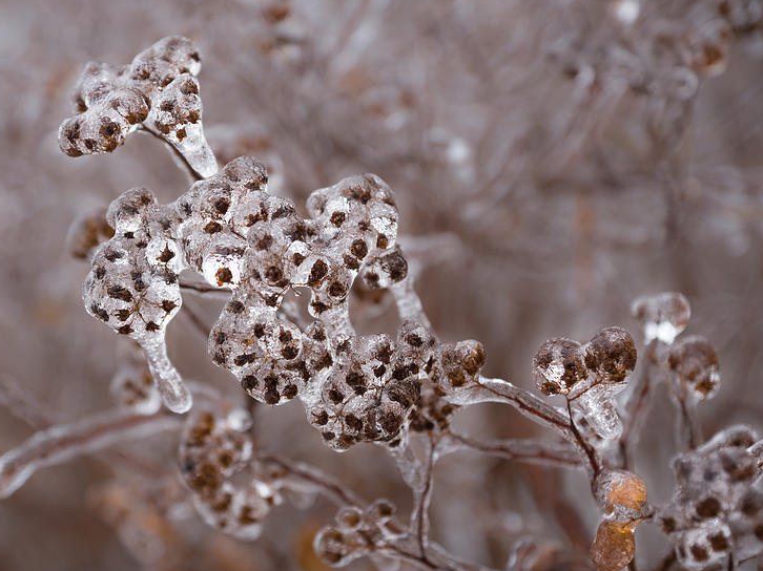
Is it the frozen plant stem @ (70, 446) or the ice-covered seed pod @ (142, 102) that's farther from the camera?
The frozen plant stem
Find the distance between the thin twig @ (520, 449) and the camera.
17.5 centimetres
Would you say the spot at pixel (171, 102) sits under 20 centimetres away from the camera?
Yes
Compute the depth of the spot at pixel (227, 207) in camera coordinates.
14.4 centimetres
